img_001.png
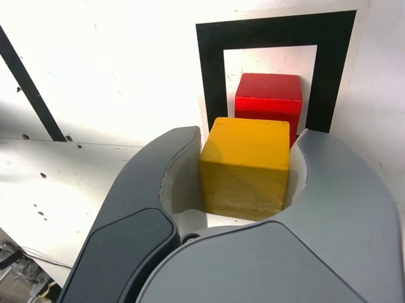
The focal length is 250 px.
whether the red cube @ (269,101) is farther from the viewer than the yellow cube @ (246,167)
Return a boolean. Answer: true
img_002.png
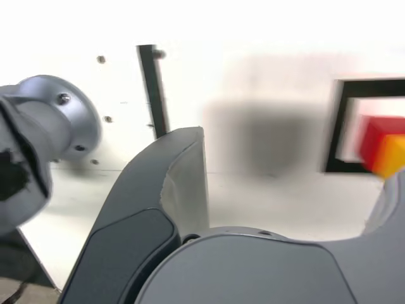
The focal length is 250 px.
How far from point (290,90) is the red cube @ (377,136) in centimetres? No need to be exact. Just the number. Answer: 9
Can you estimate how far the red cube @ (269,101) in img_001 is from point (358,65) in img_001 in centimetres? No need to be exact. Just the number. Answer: 7
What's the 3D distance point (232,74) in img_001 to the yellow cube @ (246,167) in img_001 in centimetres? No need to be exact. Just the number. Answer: 10
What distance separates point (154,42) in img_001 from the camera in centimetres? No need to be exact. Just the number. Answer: 18
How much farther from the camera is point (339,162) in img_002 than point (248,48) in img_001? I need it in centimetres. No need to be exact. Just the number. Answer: 10
